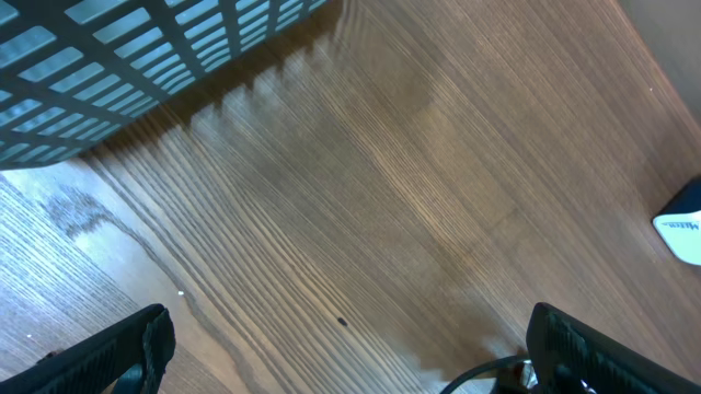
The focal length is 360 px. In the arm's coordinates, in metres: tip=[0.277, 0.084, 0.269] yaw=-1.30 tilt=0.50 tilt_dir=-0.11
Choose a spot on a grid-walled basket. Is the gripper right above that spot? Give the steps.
Grid-walled basket: at (101, 56)
Going straight down, the gripper lands at: (295, 230)
Error right in the picture ≈ -0.107 m
Error up in the picture ≈ 0.107 m
Picture right, in the arm's axes = (cos(yaw), sin(yaw)) = (cos(-1.30), sin(-1.30)) = (0.267, -0.964)
Picture up, in the arm's axes = (-sin(yaw), cos(yaw)) = (0.964, 0.267)
Move = error right · picture right + error up · picture up = -0.107 · (0.267, -0.964) + 0.107 · (0.964, 0.267) = (0.075, 0.132) m
Goal = tip + move = (0.277, 0.084) + (0.075, 0.132) = (0.352, 0.216) m
Distance to move = √(0.075² + 0.132²) = 0.152 m
Lined up (within 0.02 m)? 0.152 ≥ 0.02, so no
